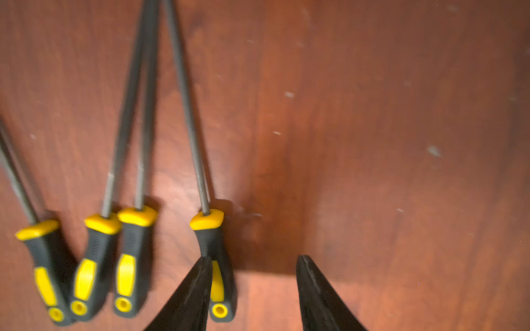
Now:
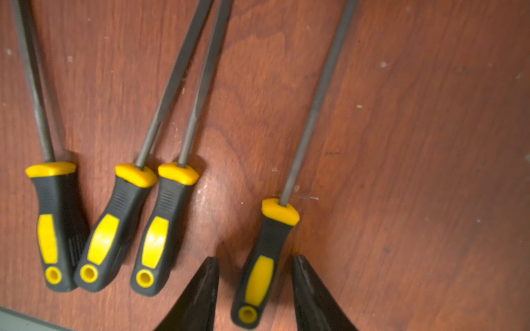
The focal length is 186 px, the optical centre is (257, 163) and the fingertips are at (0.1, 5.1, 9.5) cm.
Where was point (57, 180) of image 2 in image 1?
[43, 238]
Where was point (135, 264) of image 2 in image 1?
[114, 295]
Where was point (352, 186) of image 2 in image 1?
[286, 199]
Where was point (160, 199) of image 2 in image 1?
[125, 240]
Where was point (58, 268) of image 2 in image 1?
[59, 308]
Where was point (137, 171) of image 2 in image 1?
[103, 221]
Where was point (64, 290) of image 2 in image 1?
[67, 324]
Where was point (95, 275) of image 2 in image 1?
[84, 308]
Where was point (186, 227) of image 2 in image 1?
[155, 256]
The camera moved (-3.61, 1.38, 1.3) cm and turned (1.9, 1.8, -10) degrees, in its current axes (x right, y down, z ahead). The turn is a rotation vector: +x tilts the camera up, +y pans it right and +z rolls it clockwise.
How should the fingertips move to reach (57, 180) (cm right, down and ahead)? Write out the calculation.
In image 1: (43, 238)
Lens distortion: small
Corrected for the turn = (43, 238) rotated by (-1.9, -1.8, 10) degrees = (15, 207)
Shift in x = 15 - 57 = -42 px
Pixels from centre = 15 - 257 = -242 px
Depth = (focal length × move right - pixels from centre × move ahead) / shift = (186 × (-3.61) - (-242) × 1.3) / (-42) = (-671.46 - (-314.6)) / (-42) = -356.86 / (-42) = 8.5 cm
Right of the camera = (x - centre x) × depth / focal length = (57 - 257) × 8.5 / 186 = -9.1 cm
Down from the camera = (y - centre y) × depth / focal length = (180 - 163) × 8.5 / 186 = 0.8 cm
Offset = (right, down, depth) - fingertips = (-9.1, 0.8, 8.5) - (0.1, 5.1, 9.5) = (-9.2, -4.3, -1.0) cm
Is that point where the fingertips would close? no
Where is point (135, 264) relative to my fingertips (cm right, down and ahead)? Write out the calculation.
In image 1: (114, 295)
Lens distortion: small
Corrected for the turn = (114, 295) rotated by (-1.9, -1.8, 10) degrees = (78, 279)
Shift in x = 78 - 135 = -57 px
Pixels from centre = 78 - 257 = -179 px
Depth = (focal length × move right - pixels from centre × move ahead) / shift = (186 × (-3.61) - (-179) × 1.3) / (-57) = (-671.46 - (-232.7)) / (-57) = -438.76 / (-57) = 7.7 cm
Right of the camera ≈ -5.1 cm
Down from the camera ≈ 3.9 cm
Offset = (right, down, depth) - fingertips = (-5.1, 3.9, 7.7) - (0.1, 5.1, 9.5) = (-5.2, -1.2, -1.8) cm
Is that point where the fingertips would close? no
